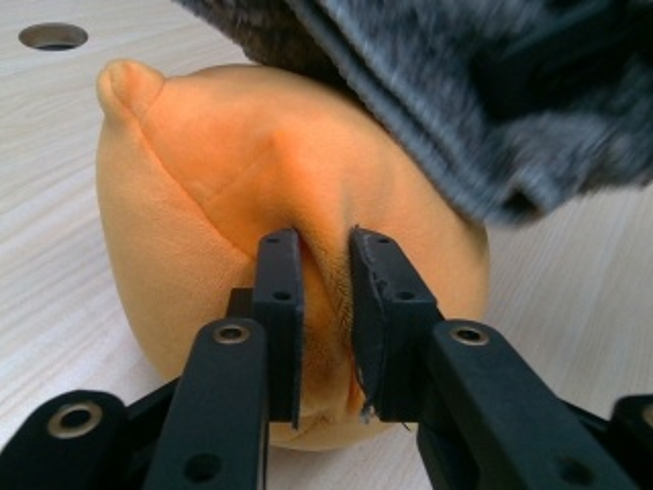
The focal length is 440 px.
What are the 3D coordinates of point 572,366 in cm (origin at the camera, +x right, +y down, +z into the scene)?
(11.7, 5.8, 22.3)

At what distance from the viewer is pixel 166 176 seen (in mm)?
103

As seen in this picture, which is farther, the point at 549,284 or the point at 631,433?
the point at 549,284

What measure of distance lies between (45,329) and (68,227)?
0.193 feet

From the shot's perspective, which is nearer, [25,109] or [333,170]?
[333,170]

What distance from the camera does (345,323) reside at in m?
0.097

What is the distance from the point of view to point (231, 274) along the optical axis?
10.4 centimetres

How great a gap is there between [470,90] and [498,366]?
0.341ft

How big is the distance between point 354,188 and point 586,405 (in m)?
0.174

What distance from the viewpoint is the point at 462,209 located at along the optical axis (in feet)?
0.447

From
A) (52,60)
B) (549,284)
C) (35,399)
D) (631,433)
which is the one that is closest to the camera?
(631,433)

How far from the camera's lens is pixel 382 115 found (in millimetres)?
136

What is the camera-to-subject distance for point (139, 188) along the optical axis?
0.102 metres

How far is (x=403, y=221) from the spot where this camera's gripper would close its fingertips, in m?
0.025

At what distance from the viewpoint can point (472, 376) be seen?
0.210ft

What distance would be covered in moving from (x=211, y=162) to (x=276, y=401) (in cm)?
5.4

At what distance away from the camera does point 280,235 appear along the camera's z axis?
0.099m

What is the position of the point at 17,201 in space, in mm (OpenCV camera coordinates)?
(-159, -23, 214)

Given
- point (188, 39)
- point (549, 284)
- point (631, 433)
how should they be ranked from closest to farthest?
point (631, 433), point (549, 284), point (188, 39)

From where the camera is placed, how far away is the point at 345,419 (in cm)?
10.4

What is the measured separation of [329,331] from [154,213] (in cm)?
4.9

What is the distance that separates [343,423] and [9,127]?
0.267 m

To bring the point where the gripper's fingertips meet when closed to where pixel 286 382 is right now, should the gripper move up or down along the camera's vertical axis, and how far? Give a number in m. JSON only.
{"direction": "down", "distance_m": 0.017}

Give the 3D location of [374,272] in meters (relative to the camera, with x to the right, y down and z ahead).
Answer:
(0.009, 0.005, 0.086)

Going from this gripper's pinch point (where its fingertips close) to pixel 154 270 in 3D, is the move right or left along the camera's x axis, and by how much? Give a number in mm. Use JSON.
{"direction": "left", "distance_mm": 41}

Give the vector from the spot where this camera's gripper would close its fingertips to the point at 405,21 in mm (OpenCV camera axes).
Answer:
(23, -72, 15)
